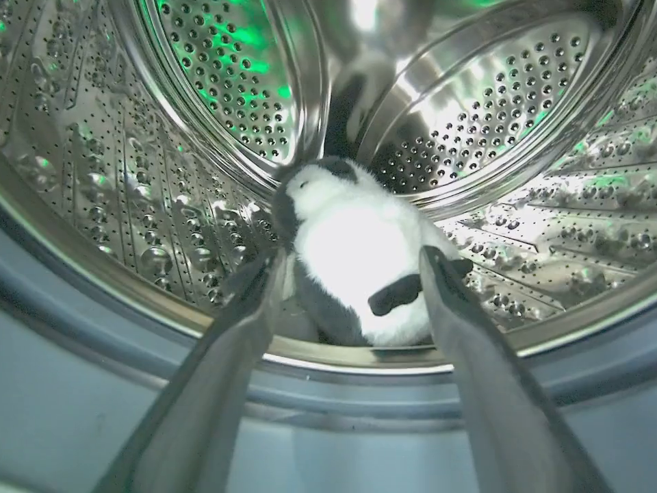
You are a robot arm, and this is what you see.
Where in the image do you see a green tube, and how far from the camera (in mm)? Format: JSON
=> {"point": null, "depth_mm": null}
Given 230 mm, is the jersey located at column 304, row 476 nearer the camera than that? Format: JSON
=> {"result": null}
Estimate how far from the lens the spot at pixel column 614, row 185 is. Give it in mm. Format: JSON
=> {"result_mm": 286}
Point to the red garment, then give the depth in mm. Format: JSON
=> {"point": null, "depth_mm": null}
